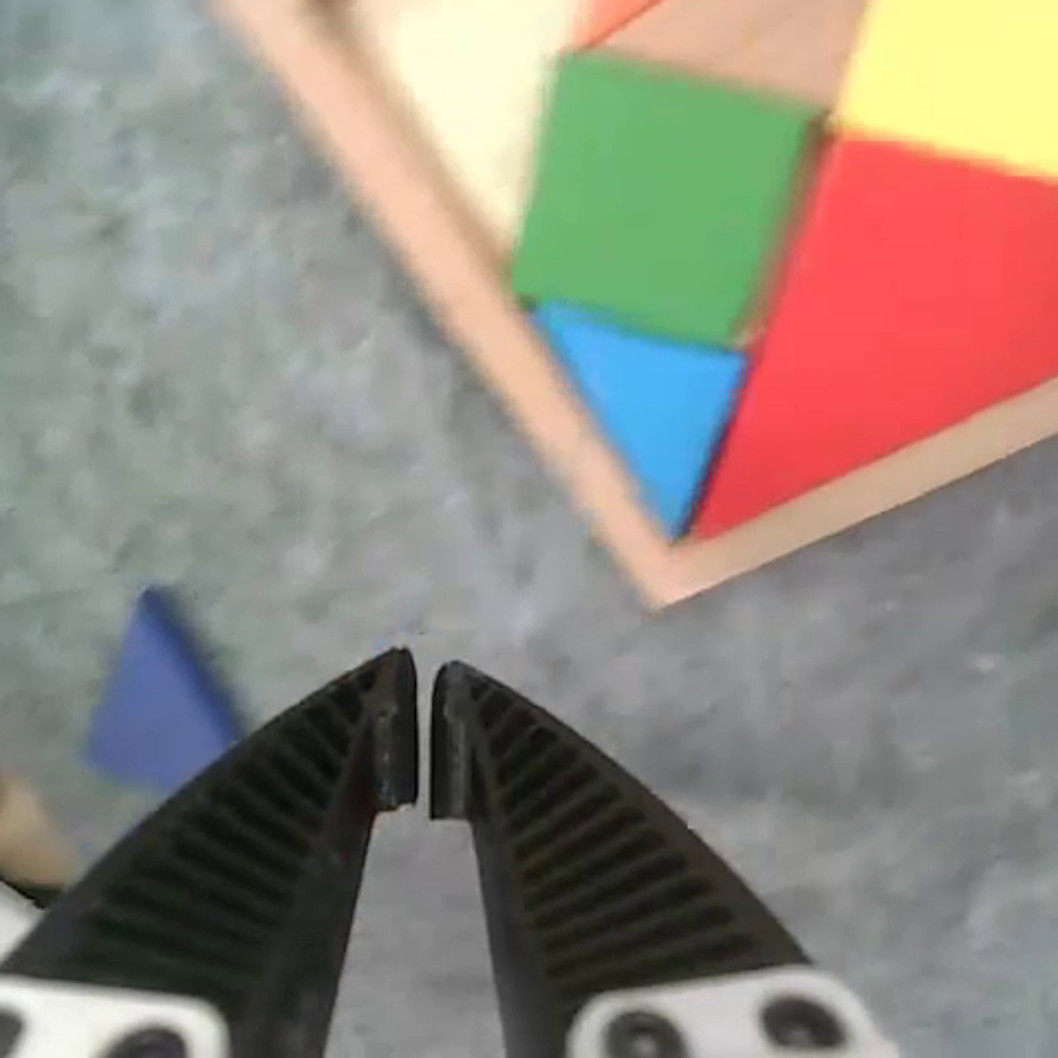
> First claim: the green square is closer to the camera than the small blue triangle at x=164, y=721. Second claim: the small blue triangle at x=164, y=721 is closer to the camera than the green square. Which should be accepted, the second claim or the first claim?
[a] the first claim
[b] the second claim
a
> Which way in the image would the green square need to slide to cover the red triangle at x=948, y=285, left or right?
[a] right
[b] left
a
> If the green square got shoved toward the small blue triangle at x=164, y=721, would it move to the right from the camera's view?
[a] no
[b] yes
a
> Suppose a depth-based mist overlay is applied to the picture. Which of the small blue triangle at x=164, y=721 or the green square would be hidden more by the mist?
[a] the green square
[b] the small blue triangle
b
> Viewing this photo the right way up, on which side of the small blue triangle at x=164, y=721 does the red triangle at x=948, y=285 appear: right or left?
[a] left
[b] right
b
